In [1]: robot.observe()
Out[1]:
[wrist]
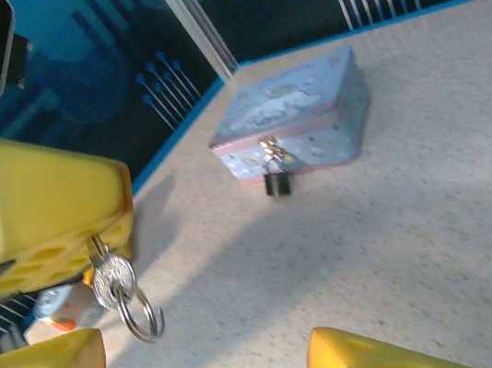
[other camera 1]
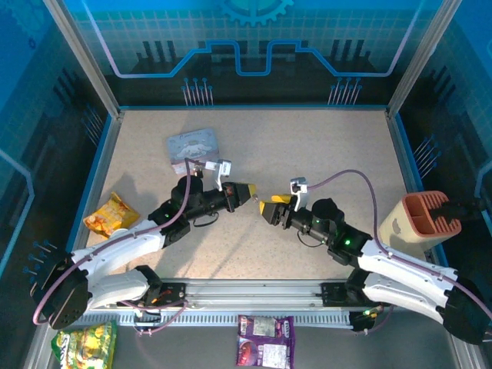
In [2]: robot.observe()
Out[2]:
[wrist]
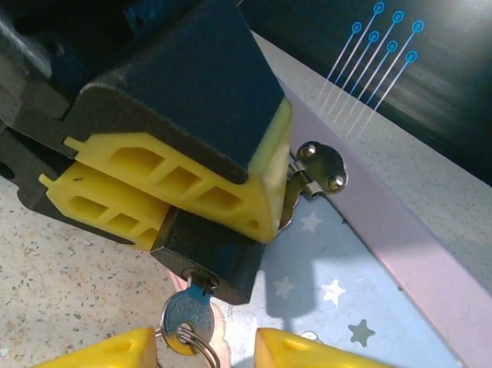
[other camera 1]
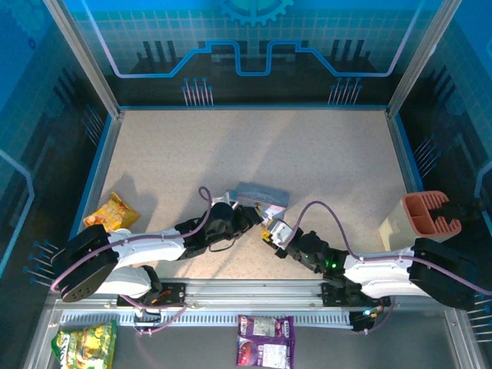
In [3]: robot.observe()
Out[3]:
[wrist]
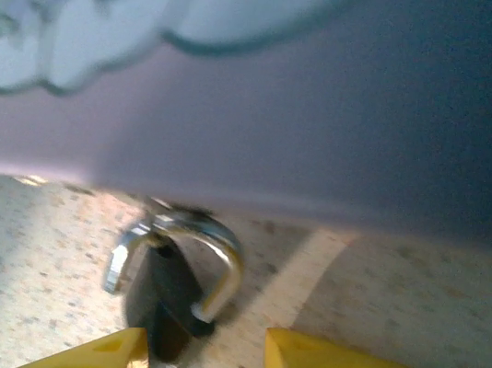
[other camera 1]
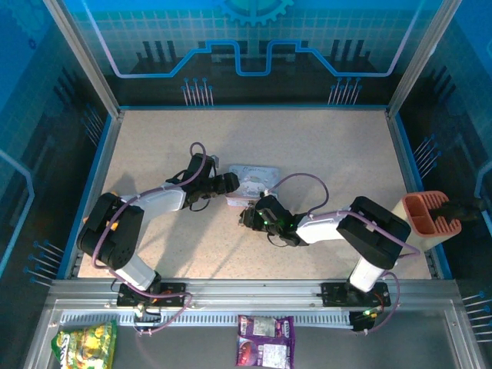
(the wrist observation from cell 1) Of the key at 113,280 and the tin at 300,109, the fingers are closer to the key.
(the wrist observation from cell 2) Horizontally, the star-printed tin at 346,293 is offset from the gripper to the right.
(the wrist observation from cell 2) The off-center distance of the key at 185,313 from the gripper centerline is 5 millimetres to the left.
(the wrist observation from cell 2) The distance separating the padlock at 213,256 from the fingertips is 24 millimetres.
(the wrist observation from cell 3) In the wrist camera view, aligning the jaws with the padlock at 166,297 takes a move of 10 millimetres to the left and 13 millimetres up.
